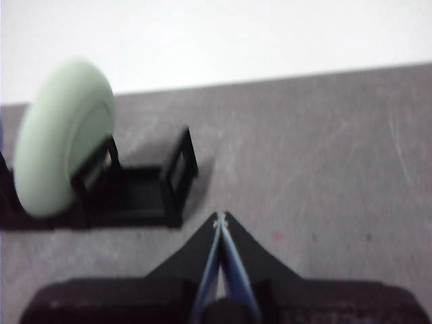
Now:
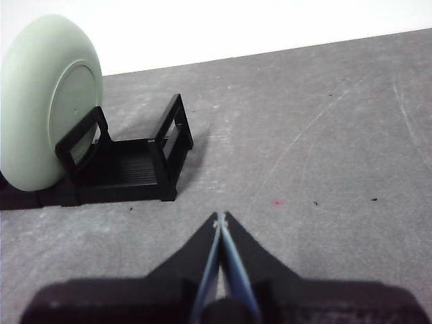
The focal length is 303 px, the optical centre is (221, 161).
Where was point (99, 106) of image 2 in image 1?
[111, 136]
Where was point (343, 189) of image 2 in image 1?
[340, 225]
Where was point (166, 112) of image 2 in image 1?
[175, 145]
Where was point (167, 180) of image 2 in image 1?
[174, 210]
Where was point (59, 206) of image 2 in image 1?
[70, 230]
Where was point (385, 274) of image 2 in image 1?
hidden
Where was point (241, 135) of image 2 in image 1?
[244, 164]
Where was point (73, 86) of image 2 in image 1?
[90, 119]
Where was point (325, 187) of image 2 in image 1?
[323, 222]
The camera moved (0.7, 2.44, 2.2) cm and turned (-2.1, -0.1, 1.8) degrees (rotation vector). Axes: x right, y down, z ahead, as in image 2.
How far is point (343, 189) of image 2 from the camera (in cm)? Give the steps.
In image 1: (340, 225)
Lens distortion: small
With the camera's turn undone = (340, 225) rotated by (2.1, 0.1, -1.8) degrees = (342, 210)
Disparity in y = 210 − 189 = 21 px
Pixels from centre = 210 − 161 = 49 px
Depth = (focal length × move down − pixels from centre × move ahead) ÷ disparity = (303 × 2.44 − 49 × 2.2) ÷ 21 = (739.32 − 107.8) ÷ 21 = 631.52 ÷ 21 = 30.1 cm
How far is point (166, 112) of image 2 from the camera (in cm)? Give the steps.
In image 1: (175, 145)
Lens distortion: small
With the camera's turn undone = (175, 145) rotated by (2.1, 0.1, -1.8) degrees = (175, 135)
Disparity in y = 135 − 112 = 23 px
Pixels from centre = 135 − 161 = -26 px
Depth = (focal length × move down − pixels from centre × move ahead) ÷ disparity = (303 × 2.44 − (-26) × 2.2) ÷ 23 = (739.32 − (-57.2)) ÷ 23 = 796.52 ÷ 23 = 34.6 cm
